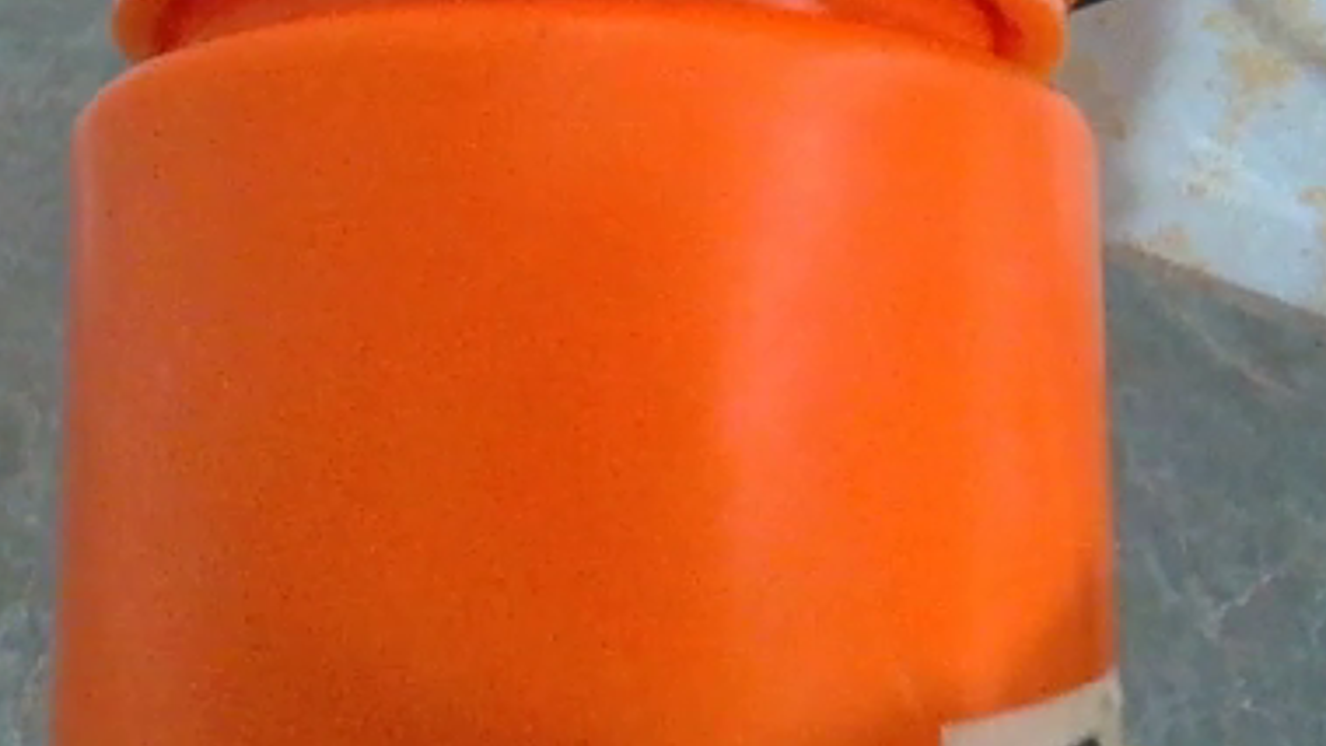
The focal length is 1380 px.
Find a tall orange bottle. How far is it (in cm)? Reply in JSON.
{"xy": [589, 632], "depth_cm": 4.9}
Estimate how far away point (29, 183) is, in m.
0.490
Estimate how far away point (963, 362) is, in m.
0.054
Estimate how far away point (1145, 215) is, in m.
0.655
